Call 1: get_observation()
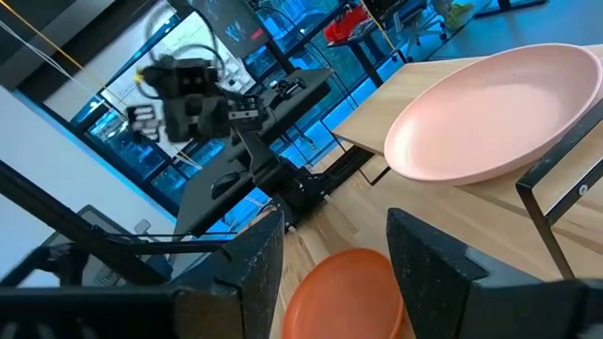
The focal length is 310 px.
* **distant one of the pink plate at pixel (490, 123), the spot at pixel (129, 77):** spot at pixel (129, 77)
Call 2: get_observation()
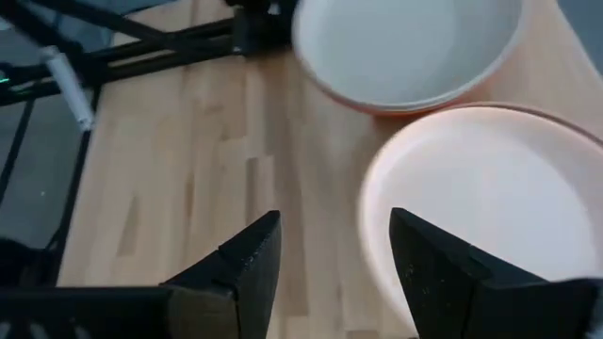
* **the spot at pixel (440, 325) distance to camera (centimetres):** 7.2
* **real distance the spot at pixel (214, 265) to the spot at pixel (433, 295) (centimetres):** 5.3
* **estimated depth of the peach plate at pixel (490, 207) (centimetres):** 23.4
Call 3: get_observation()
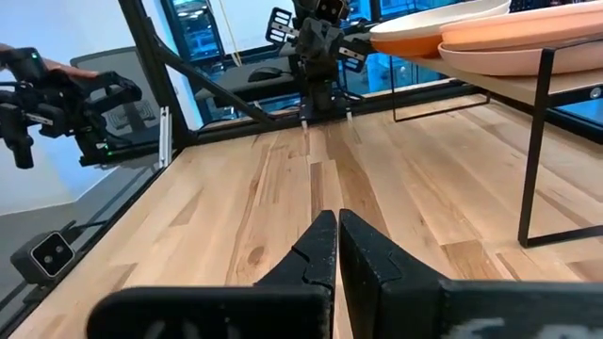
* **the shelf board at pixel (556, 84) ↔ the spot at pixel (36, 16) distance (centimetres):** 295.0
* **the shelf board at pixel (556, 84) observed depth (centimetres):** 22.8
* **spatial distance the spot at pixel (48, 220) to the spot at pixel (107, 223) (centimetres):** 269.5
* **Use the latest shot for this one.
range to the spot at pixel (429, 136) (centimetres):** 54.8
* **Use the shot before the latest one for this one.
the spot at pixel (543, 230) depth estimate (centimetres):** 21.7
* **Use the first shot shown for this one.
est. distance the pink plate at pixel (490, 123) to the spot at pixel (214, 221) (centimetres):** 88.9
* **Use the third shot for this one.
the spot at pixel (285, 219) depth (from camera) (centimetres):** 40.6
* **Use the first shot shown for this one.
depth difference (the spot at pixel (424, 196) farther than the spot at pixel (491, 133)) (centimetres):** 22.7
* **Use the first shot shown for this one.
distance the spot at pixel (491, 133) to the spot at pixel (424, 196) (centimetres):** 24.0
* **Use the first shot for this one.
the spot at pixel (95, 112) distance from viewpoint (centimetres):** 292.9
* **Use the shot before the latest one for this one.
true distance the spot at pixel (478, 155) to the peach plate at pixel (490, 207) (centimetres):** 4.2
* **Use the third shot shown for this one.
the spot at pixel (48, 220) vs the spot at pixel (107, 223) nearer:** spot at pixel (107, 223)
